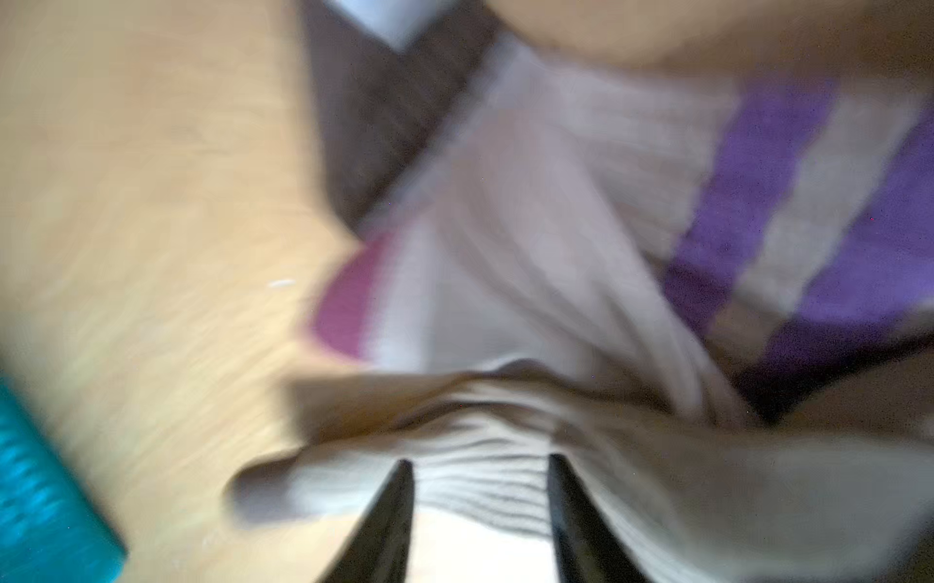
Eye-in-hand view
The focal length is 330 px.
Operator: I'm the arm. In my wrist camera, how far is the purple-striped sock seen at <757, 176> above or below where I'm pointing, in millimeters? Leave out the unit. Positive means down.
Robot: -76
Operator: How much more forward travel do the fingers need to be level with the purple-striped sock seen at <757, 176>, in millimeters? Leave out the unit.
Robot: 14
Operator: Need the left-right offset of the purple-striped sock seen at <757, 176> wrt the fingertips. Measure in millimeters. Leave out the unit. Positive means left.
Robot: -63
